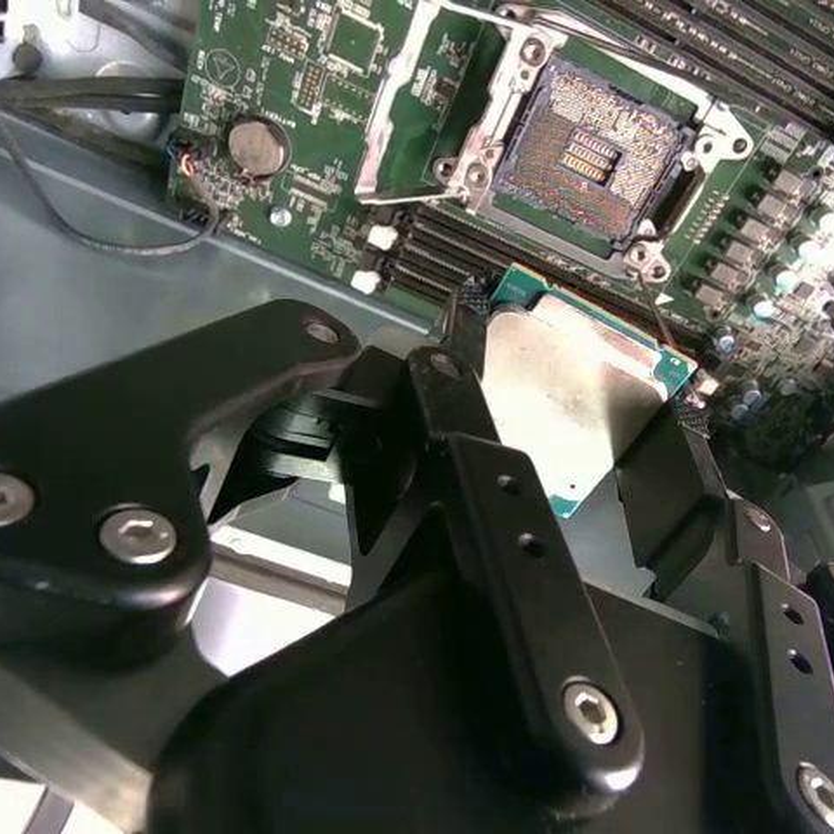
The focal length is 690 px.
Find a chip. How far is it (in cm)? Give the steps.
Pixel: (593, 155)
Edge pixels: (520, 121), (660, 191)
Span in the image = √((660 − 520)² + (191 − 121)²) = 157 px
True span ≈ 5.8 cm
Distance from the camera = focal length × true span ÷ span in the image = 690 × 5.8 ÷ 157 = 25.5 cm
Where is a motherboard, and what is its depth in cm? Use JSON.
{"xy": [789, 186], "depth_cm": 25.4}
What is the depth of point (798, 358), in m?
0.30
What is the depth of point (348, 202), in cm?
26.9
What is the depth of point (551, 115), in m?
0.24
